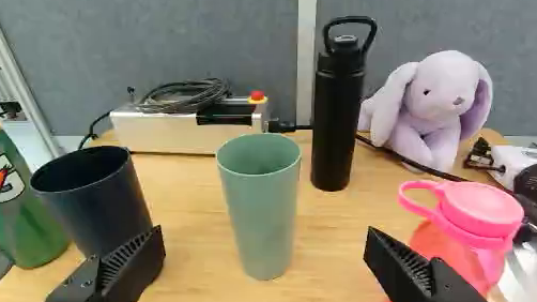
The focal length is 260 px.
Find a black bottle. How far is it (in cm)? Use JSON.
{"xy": [337, 109], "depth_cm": 36.9}
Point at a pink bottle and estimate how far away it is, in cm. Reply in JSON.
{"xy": [475, 228], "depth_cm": 16.5}
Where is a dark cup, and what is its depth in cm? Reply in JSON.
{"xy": [101, 201], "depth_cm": 22.7}
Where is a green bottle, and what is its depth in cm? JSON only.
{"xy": [4, 195], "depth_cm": 28.0}
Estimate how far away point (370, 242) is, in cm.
17.2
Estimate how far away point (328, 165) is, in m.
0.424
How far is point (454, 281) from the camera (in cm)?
11.7
